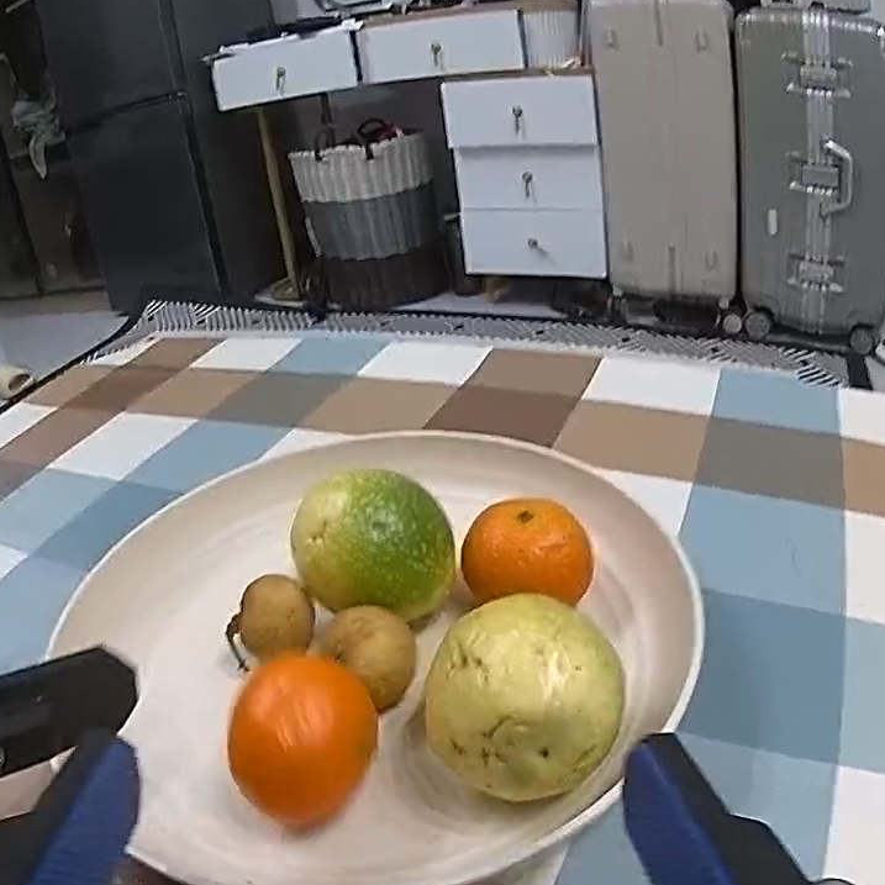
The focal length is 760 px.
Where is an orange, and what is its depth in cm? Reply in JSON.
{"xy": [300, 726], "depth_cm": 17.0}
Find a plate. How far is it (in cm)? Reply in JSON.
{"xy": [417, 838], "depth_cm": 17.9}
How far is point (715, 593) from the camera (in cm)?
23.9
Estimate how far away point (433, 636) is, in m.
0.24
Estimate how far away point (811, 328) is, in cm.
138.8
